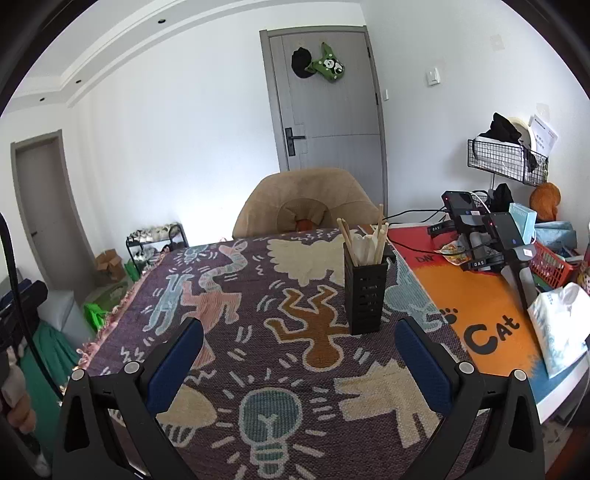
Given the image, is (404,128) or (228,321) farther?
(404,128)

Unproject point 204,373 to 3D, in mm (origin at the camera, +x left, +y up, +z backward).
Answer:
(140, -176, -284)

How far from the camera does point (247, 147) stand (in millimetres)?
1658

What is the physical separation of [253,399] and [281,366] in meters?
0.064

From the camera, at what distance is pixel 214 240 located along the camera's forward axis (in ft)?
6.734

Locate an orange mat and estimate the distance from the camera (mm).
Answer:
(479,314), 300 mm

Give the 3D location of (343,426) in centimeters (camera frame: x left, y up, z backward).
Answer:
(-5.1, -19.6, -20.1)

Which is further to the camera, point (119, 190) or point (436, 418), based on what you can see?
point (119, 190)

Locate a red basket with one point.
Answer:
[553,266]

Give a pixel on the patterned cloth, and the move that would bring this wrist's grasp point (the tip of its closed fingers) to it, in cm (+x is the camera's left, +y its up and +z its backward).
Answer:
(236,295), offset (12.9, -4.9, -32.2)

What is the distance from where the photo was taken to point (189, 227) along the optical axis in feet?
6.498

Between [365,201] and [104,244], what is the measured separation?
294.1 cm

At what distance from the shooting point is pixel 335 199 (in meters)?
0.791

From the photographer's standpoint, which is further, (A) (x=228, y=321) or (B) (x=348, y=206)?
(B) (x=348, y=206)

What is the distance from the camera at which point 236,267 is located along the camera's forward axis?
55.3 centimetres

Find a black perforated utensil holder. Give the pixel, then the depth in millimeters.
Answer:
(366,292), 285 millimeters

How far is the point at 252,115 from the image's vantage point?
1529 millimetres

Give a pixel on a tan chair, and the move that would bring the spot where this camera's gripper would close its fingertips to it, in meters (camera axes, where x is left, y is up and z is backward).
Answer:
[306,201], offset (-0.029, 0.233, -0.710)

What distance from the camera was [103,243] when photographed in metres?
2.050

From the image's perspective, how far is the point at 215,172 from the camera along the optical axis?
1.750 meters

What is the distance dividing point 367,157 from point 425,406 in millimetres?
1833

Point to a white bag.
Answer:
(561, 325)

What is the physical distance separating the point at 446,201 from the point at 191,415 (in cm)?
66.2
